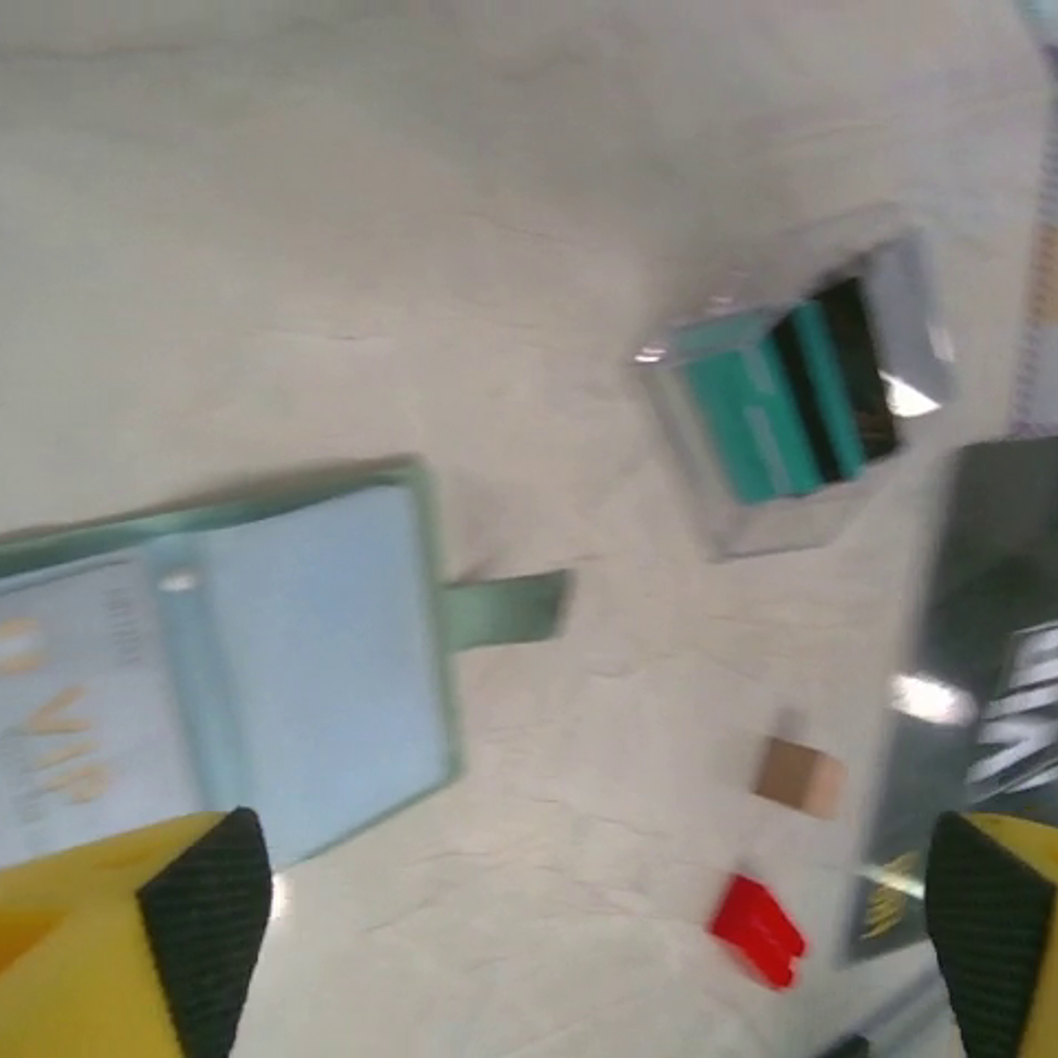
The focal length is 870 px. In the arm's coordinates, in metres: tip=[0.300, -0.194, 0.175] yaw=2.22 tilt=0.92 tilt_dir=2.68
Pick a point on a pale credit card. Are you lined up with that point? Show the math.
Pale credit card: pixel (62, 717)
Where the gripper would land if lowered straight down: (78, 657)
Gap right in the picture ≈ -0.005 m
Gap up in the picture ≈ -0.013 m
Picture right, in the arm's axes = (cos(yaw), sin(yaw)) = (cos(2.22), sin(2.22)) = (-0.605, 0.797)
Picture up, in the arm's axes = (-sin(yaw), cos(yaw)) = (-0.797, -0.605)
Move = gap right × picture right + gap up × picture up = -0.005 × (-0.605, 0.797) + (-0.013) × (-0.797, -0.605) = (0.013, 0.004) m
New position = tip + move = (0.300, -0.194) + (0.013, 0.004) = (0.313, -0.190) m
Length of the move = √(0.013² + 0.004²) = 0.014 m
Lined up (within 0.02 m)? 0.014 < 0.02, so yes
